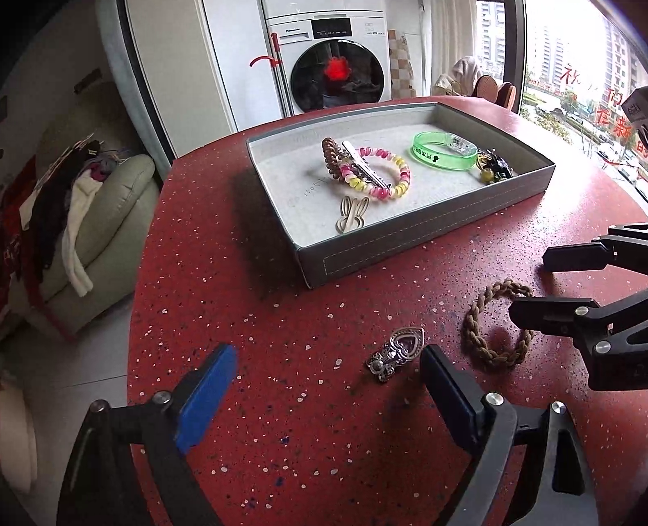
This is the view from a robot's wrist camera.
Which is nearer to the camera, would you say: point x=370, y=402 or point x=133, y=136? Going with point x=370, y=402.
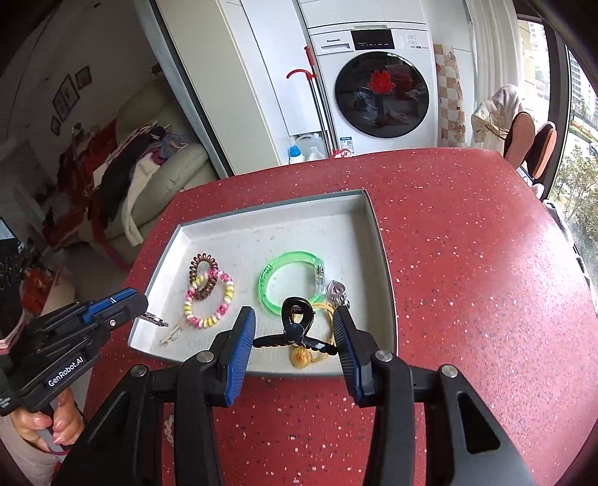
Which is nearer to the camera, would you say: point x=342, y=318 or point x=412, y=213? Going with point x=342, y=318.
